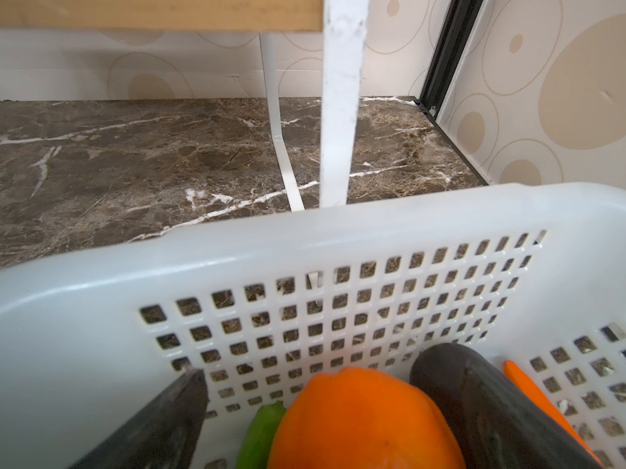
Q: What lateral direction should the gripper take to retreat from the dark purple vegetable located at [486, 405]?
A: Left.
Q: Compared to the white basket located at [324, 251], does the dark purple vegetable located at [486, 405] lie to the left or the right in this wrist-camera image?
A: Right.
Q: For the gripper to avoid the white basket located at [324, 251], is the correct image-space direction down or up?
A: Down.
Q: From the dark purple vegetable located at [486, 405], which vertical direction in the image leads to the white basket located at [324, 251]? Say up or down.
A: Up.
